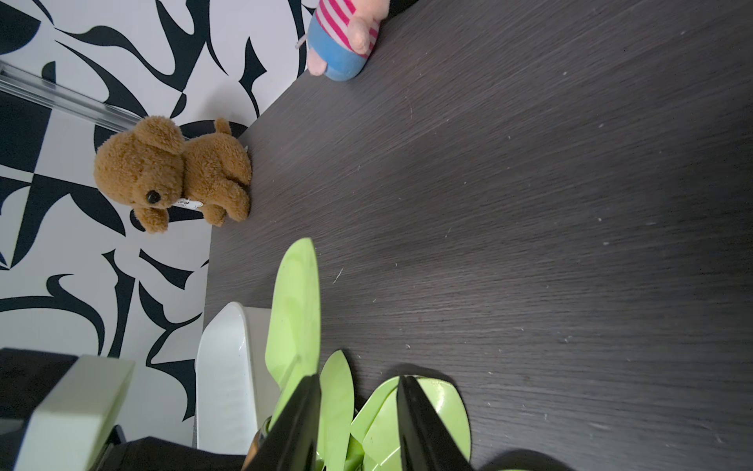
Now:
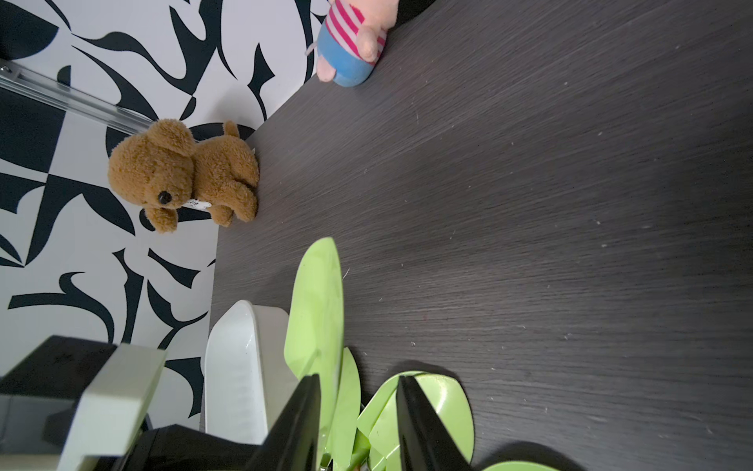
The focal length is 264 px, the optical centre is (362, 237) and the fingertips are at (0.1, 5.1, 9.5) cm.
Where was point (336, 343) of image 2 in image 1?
[316, 348]
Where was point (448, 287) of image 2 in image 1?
[443, 287]
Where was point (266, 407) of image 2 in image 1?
[256, 411]
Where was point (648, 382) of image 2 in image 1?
[654, 388]
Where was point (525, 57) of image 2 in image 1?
[522, 46]
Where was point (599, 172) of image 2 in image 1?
[600, 166]
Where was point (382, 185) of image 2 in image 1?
[376, 182]
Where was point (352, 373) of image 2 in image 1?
[345, 377]
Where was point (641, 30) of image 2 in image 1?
[644, 15]
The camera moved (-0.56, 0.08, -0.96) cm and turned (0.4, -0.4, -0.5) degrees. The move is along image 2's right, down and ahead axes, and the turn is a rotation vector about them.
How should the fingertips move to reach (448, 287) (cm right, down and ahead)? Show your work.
In image 1: (443, 287)
Lens distortion: small
With the camera's turn undone = (443, 287) rotated by (-0.4, 0.4, 0.5) degrees = (445, 290)
Parallax in x = 445 - 448 = -3 px, too small to triangulate
Depth ≈ 23.2 cm
Right of the camera ≈ 7.5 cm
Down from the camera ≈ 4.1 cm
From the fingertips = (right, down, depth) - fingertips = (7.5, 4.1, 23.2) - (0.1, 5.1, 9.5) = (7.4, -1.0, 13.7) cm
Between the fingers? no
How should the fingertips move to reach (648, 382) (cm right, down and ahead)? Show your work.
In image 1: (654, 388)
Lens distortion: small
With the camera's turn undone = (654, 388) rotated by (-0.4, 0.4, 0.5) degrees = (658, 394)
Parallax in y = 394 - 382 = 12 px
Pixels from centre = 394 - 237 = 157 px
Depth = (focal length · move down - pixels from centre · move ahead) / parallax = (264 · 0.08 - 157 · (-0.96)) / 12 = (21.12 - (-150.72)) / 12 = 171.84 / 12 = 14.3 cm
Right of the camera ≈ 15.5 cm
Down from the camera ≈ 7.3 cm
From the fingertips = (right, down, depth) - fingertips = (15.5, 7.3, 14.3) - (0.1, 5.1, 9.5) = (15.4, 2.2, 4.8) cm
Between the fingers? no
